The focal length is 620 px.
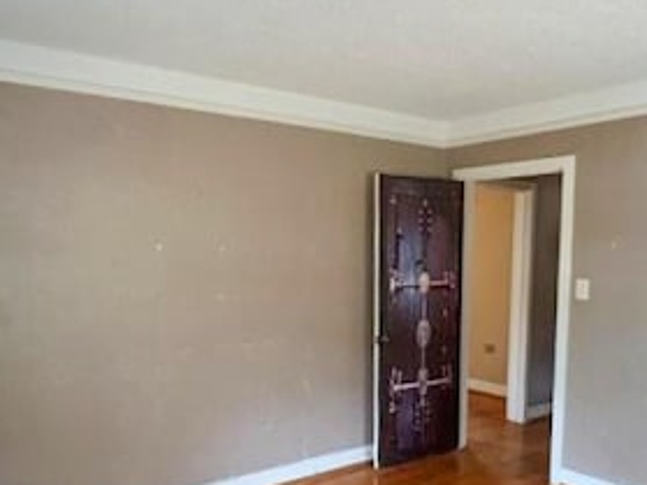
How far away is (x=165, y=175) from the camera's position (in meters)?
3.35

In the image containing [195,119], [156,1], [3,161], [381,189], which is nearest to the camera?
[156,1]

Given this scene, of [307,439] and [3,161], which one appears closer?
[3,161]

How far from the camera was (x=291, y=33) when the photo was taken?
2.76 metres

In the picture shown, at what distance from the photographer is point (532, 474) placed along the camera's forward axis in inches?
156

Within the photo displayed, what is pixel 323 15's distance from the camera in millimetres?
2552

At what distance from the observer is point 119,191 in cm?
319

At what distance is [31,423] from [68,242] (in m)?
0.89

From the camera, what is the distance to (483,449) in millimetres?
4536

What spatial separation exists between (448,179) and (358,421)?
1.81 metres

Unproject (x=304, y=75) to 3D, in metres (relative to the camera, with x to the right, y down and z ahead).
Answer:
(-0.10, -0.85, 3.40)

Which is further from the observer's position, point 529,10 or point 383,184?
point 383,184

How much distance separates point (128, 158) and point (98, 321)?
32.9 inches

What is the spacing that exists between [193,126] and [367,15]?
129 cm

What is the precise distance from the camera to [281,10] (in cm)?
250

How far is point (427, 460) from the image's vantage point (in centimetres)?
426

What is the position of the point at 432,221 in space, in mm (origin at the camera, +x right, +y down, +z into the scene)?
(744, -116, 4337)

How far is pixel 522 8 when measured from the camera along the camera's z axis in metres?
2.48

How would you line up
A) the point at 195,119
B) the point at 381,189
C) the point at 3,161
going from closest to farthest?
the point at 3,161 < the point at 195,119 < the point at 381,189

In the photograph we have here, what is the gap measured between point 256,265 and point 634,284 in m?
2.15

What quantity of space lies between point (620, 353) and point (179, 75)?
2.87 meters

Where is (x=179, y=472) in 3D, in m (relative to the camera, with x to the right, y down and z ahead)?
(-0.80, 1.29, 3.32)

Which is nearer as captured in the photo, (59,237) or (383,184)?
(59,237)
